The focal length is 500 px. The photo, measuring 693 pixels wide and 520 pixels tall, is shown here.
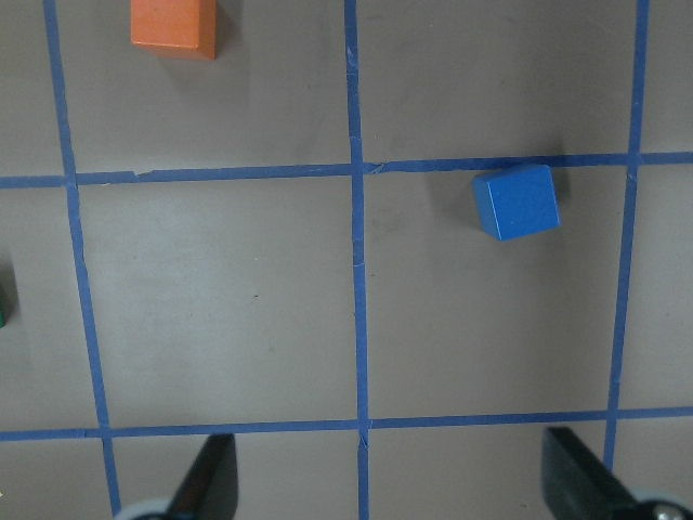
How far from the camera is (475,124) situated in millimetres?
424

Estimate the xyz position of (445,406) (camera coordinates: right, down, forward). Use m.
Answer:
(0.091, 0.139, 0.476)

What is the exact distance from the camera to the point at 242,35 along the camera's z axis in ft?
1.342

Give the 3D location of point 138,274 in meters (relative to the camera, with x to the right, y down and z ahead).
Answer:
(-0.188, 0.013, 0.449)

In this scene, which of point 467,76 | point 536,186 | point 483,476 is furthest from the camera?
point 483,476

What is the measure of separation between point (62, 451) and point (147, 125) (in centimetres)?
32.2

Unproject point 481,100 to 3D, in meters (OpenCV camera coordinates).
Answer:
(0.111, -0.133, 0.421)

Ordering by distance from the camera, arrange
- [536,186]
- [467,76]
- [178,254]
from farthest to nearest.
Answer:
[178,254] > [467,76] > [536,186]

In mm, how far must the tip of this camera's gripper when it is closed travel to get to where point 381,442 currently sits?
344

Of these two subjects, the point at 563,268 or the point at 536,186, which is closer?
the point at 536,186

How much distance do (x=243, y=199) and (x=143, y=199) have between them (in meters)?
0.086

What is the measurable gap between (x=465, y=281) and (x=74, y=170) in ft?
1.158

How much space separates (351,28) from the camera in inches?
16.09

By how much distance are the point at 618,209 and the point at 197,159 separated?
367mm

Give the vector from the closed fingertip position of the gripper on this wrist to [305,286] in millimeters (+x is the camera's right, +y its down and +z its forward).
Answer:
(-50, -34, 292)

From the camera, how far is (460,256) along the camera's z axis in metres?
0.447

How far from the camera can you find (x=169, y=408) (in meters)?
0.475

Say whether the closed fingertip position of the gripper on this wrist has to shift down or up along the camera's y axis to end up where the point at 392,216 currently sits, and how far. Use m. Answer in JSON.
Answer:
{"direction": "up", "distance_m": 0.096}

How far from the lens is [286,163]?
0.430 meters

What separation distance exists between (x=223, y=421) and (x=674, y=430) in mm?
433

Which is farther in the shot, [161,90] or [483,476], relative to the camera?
[483,476]

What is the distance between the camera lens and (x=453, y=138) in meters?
0.427

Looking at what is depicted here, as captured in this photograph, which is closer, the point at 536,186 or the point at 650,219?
the point at 536,186

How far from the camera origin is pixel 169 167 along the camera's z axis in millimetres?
430

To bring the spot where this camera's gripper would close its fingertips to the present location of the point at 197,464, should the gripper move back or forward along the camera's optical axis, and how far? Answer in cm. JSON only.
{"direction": "back", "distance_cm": 3.4}

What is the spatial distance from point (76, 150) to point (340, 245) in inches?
9.39

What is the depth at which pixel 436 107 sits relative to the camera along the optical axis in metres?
0.422
